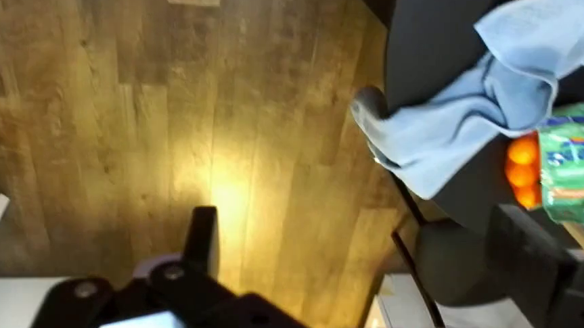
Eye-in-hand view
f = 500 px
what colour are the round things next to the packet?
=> They're orange.
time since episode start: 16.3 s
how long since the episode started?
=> 16.3 s
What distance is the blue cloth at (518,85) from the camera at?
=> Its depth is about 0.55 meters.
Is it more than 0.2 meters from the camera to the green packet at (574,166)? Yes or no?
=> Yes.
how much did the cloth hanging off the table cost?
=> Can't tell the cloth's price from a photo.
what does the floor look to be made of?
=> wood or wood-look planks
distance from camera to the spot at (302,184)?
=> It's 1.52 meters away.
